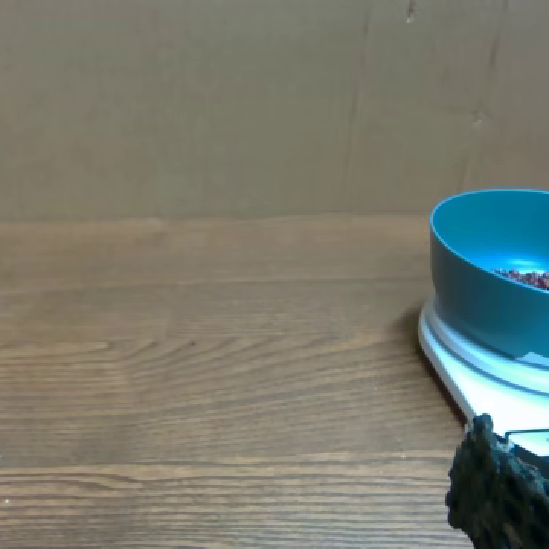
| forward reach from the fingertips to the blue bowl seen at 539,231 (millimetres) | 303 |
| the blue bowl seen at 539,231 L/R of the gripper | right |
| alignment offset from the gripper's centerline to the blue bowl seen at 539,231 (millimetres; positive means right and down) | [251, 70] |
